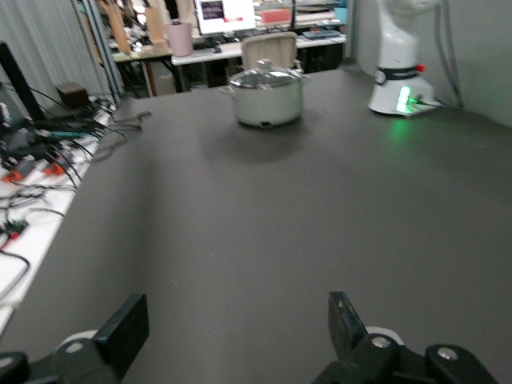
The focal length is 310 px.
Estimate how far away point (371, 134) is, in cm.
92.0
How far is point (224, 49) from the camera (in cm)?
263.6
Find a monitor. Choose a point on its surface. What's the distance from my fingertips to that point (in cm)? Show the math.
Where the fingertips would meet: at (239, 312), depth ≈ 16.4 cm
Monitor: at (219, 16), depth ≈ 273.3 cm
Forward = object depth - fingertip depth = 273.3 - 16.4 = 256.9 cm
Right of the fingertips ≈ -33.6 cm
Down from the fingertips ≈ -165.2 cm
Total distance = sqrt(forward^2 + right^2 + down^2) = sqrt(256.9^2 + (-33.6)^2 + (-165.2)^2) = 307.3 cm
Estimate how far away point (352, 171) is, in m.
0.749
